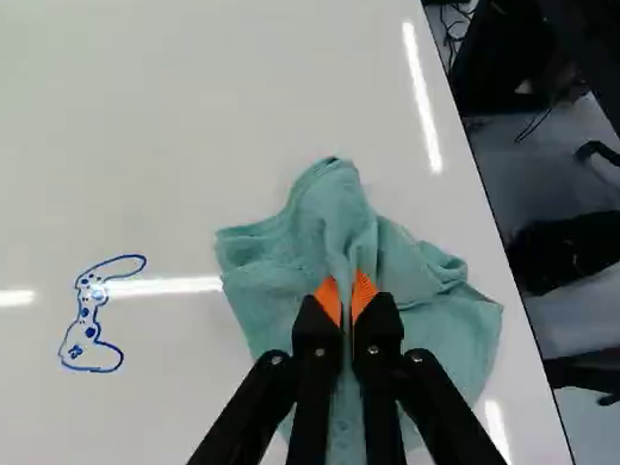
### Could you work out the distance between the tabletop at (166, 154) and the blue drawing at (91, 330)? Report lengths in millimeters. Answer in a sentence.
Going straight from the tabletop at (166, 154) to the blue drawing at (91, 330) covers 163 mm.

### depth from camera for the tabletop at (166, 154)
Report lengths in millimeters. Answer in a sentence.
The estimated depth of the tabletop at (166, 154) from the camera is 291 mm.

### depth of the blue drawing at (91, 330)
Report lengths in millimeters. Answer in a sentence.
From the lens, the blue drawing at (91, 330) is about 238 mm away.

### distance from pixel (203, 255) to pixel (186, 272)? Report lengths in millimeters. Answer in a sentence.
The Euclidean distance from pixel (203, 255) to pixel (186, 272) measures 18 mm.

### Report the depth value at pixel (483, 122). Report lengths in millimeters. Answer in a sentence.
The estimated depth of pixel (483, 122) from the camera is 1234 mm.

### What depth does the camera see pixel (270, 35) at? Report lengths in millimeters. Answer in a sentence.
Judging by eye, pixel (270, 35) is 343 mm from the camera.

